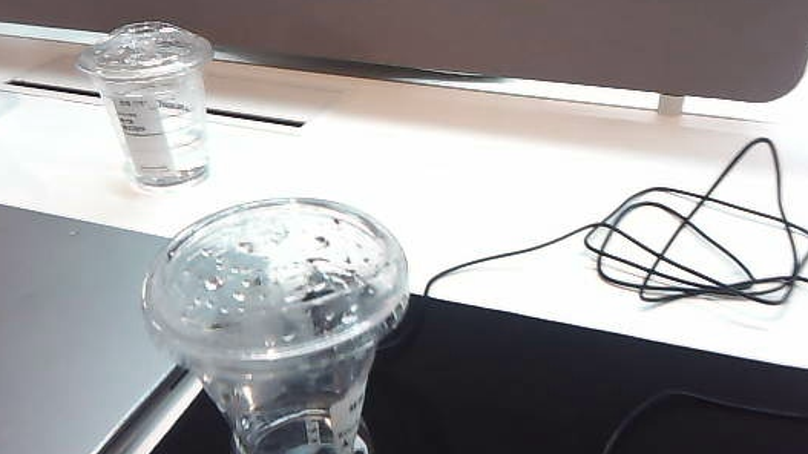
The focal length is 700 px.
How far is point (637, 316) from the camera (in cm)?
41.0
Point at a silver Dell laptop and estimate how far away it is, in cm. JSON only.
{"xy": [37, 364], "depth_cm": 36.3}
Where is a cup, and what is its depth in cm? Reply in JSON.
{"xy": [272, 296], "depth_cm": 22.9}
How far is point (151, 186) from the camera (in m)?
0.553
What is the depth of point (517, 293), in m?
0.432
